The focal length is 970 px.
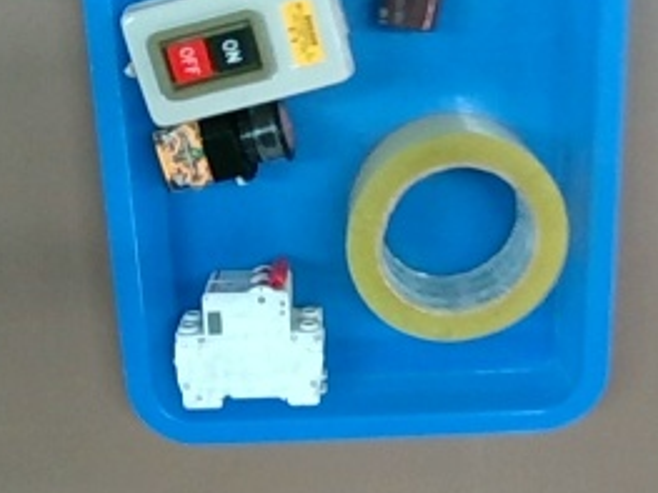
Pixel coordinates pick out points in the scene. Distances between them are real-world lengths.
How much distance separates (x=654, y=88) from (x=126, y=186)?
0.922ft

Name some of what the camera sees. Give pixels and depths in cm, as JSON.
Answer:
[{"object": "tape", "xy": [381, 241], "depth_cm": 49.1}]

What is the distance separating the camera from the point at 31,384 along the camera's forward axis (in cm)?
56.7

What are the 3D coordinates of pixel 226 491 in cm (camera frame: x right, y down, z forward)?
(-6.1, 14.7, 59.0)

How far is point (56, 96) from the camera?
512 mm

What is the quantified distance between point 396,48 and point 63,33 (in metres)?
0.171

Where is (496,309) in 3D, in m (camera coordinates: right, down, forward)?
(0.087, 0.032, 0.500)

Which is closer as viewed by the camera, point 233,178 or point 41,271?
point 233,178

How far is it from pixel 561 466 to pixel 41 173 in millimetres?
346

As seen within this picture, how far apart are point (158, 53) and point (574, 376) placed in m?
0.281

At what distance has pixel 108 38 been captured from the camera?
0.469 metres

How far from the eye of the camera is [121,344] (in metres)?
0.525

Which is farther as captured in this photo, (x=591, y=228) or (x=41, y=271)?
(x=41, y=271)

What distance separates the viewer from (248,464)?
22.98 inches

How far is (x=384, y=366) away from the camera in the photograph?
55.9 cm

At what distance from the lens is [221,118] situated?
48.5 cm

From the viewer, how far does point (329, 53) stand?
453 millimetres
